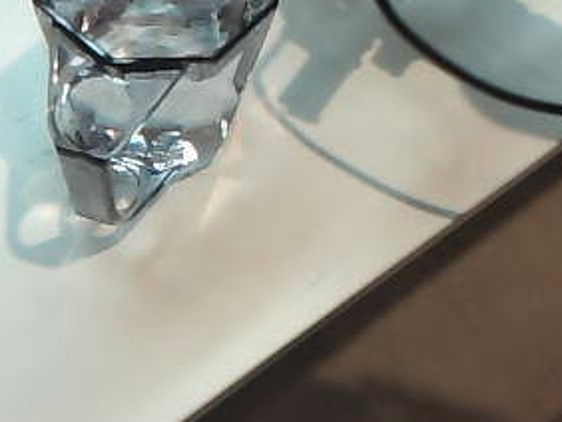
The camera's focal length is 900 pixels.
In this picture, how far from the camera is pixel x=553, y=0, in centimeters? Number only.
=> 44.4
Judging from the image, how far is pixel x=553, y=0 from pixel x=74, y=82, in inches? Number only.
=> 10.3
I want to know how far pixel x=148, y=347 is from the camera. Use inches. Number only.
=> 13.8
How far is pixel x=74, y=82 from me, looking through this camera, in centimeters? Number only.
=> 29.2
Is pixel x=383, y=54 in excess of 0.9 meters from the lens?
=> no
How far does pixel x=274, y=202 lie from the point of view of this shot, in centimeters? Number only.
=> 38.0
